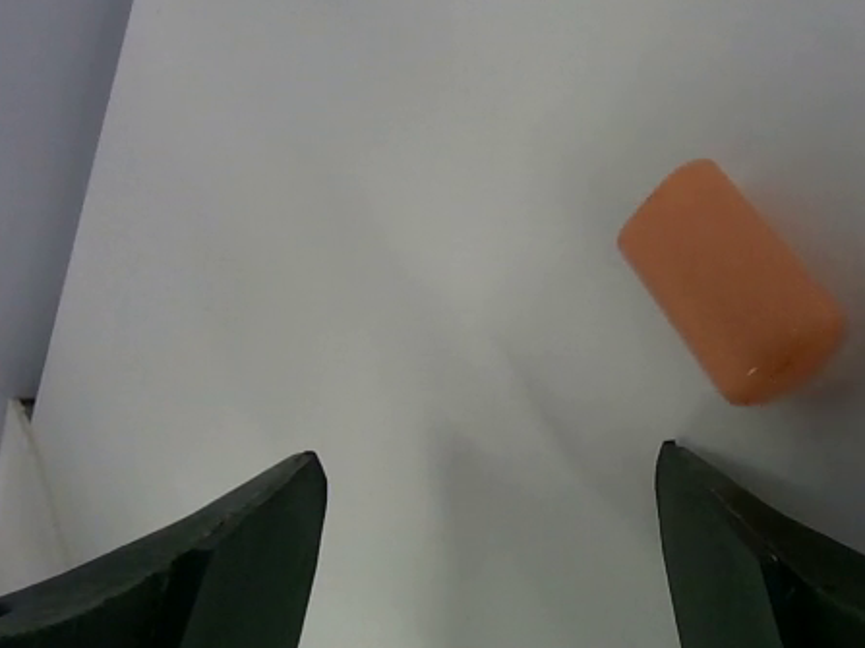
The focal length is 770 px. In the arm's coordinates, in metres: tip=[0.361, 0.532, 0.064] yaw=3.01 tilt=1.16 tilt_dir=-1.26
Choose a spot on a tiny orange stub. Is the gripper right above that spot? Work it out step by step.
Tiny orange stub: at (734, 291)
Spot straight below the gripper: (571, 460)
Gap right in the image ~ 0.051 m
Gap up in the image ~ 0.028 m
Image right, in the arm's axes = (cos(yaw), sin(yaw)) = (cos(3.01), sin(3.01)) = (-0.991, 0.131)
Image up, in the arm's axes = (-sin(yaw), cos(yaw)) = (-0.131, -0.991)
Move = gap right * image right + gap up * image up = 0.051 * (-0.991, 0.131) + 0.028 * (-0.131, -0.991) = (-0.054, -0.021) m
Target = tip + move = (0.361, 0.532) + (-0.054, -0.021) = (0.307, 0.511) m
Length of the move = sqrt((-0.054)**2 + (-0.021)**2) = 0.058 m
Lined up (within 0.02 m)? 0.058 >= 0.02, so no
